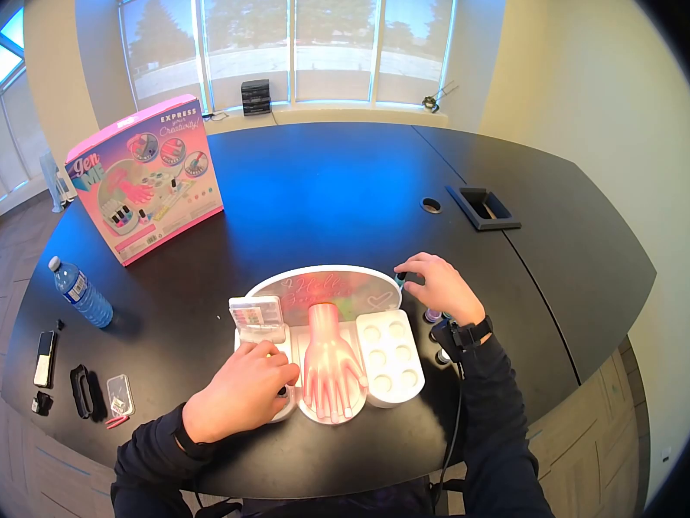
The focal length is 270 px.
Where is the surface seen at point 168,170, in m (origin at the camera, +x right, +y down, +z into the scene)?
(-0.368, -0.190, 0.452)

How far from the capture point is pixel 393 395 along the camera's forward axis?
356 millimetres

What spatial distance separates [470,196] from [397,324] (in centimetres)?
62.4

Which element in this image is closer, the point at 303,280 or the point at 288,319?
the point at 303,280

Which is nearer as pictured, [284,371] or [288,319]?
[284,371]

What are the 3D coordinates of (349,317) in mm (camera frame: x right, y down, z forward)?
(9, 97, 439)

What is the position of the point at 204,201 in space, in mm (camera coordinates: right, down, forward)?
(-334, -139, 566)

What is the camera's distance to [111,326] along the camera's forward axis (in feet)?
1.27

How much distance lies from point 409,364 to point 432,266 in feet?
0.52

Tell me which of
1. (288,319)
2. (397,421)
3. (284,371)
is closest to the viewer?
(284,371)

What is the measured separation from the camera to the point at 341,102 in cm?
240.5

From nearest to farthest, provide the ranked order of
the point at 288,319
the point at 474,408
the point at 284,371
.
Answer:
1. the point at 284,371
2. the point at 474,408
3. the point at 288,319

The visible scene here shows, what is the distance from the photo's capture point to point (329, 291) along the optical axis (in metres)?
0.36

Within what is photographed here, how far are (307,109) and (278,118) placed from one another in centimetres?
31.4

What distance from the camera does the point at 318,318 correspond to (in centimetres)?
39.0

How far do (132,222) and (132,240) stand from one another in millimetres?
48

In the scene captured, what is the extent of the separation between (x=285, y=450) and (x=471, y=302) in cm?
35.8

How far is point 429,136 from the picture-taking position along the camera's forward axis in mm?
1089

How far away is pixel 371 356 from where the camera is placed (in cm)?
39.4

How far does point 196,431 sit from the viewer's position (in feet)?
0.64

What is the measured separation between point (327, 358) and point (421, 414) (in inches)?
7.54

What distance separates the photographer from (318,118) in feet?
7.44
